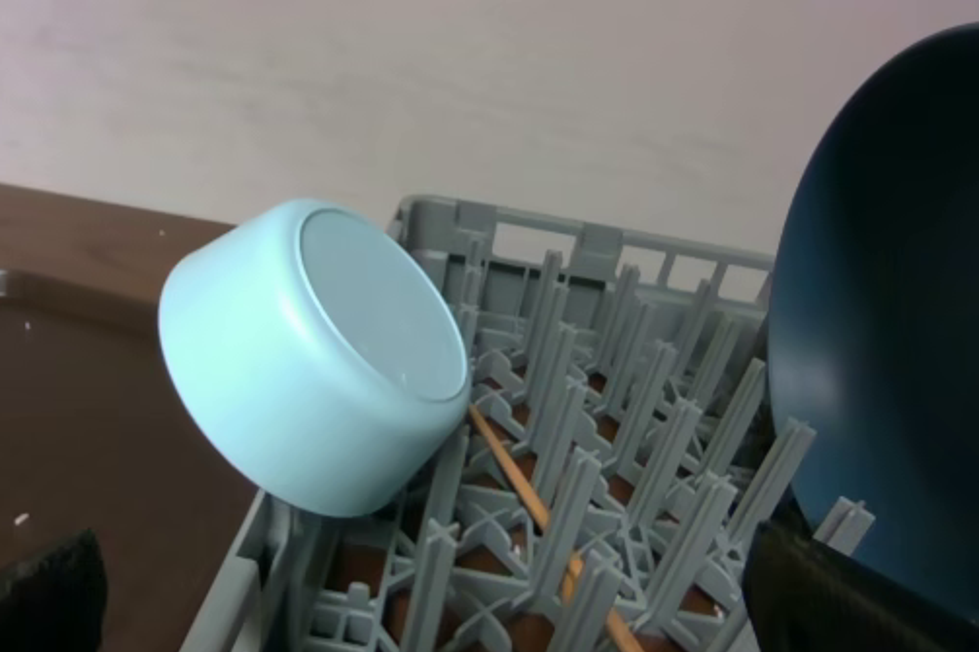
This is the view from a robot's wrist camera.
* **the plate distance from viewpoint:** 25.7 centimeters
* **gripper opening for the bowl:** 10.2 centimeters
